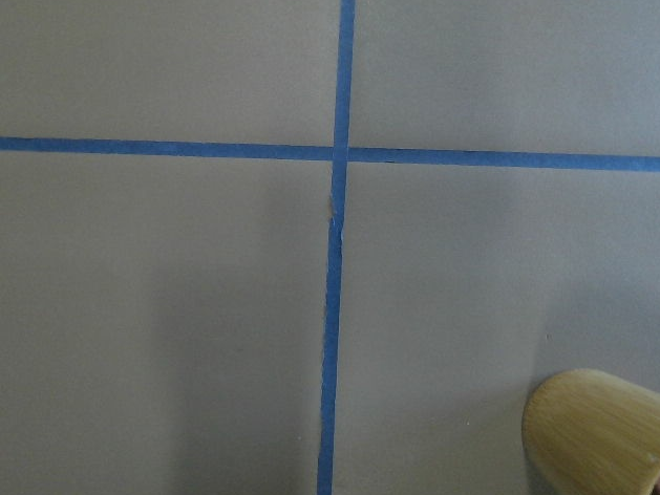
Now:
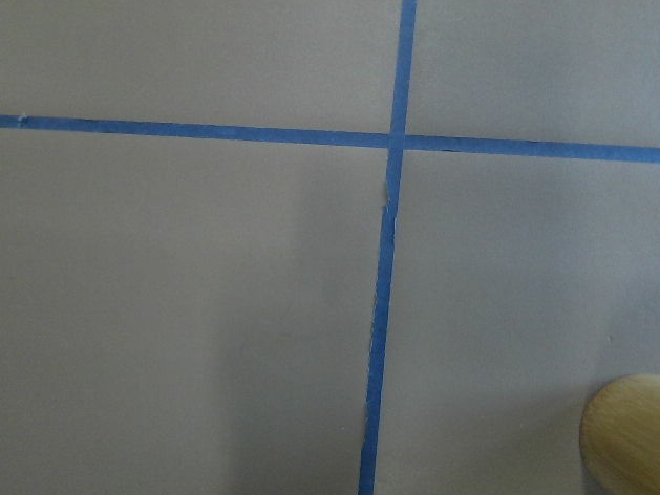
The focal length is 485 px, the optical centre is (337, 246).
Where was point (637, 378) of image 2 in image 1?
[572, 373]
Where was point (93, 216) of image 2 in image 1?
[32, 239]
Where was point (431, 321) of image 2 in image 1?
[380, 329]
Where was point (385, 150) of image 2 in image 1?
[329, 163]
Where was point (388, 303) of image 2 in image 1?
[338, 314]
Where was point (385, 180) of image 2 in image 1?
[330, 193]
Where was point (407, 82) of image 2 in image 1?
[348, 94]
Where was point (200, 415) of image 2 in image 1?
[156, 435]
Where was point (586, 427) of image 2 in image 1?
[526, 422]
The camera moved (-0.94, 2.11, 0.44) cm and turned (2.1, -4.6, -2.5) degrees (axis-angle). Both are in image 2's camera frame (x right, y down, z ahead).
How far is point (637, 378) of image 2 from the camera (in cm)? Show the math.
Match in image 1: (572, 373)
Lens distortion: small
With the camera's turn undone = (572, 373) rotated by (-2.1, 4.6, 2.5) degrees = (618, 410)
Shift in y = 410 - 378 = 32 px
Pixels from centre = 410 - 246 = 164 px
Depth = (focal length * move down - pixels from centre * move ahead) / shift = (485 * 2.11 - 164 * 0.44) / 32 = (1023.35 - 72.16) / 32 = 951.19 / 32 = 29.7 cm
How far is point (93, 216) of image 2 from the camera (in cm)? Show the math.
Match in image 1: (32, 239)
Lens distortion: small
With the camera's turn undone = (32, 239) rotated by (-2.1, 4.6, 2.5) degrees = (84, 245)
Shift in y = 245 - 216 = 29 px
Pixels from centre = 245 - 246 = -1 px
Depth = (focal length * move down - pixels from centre * move ahead) / shift = (485 * 2.11 - (-1) * 0.44) / 29 = (1023.35 - (-0.44)) / 29 = 1023.79 / 29 = 35.3 cm
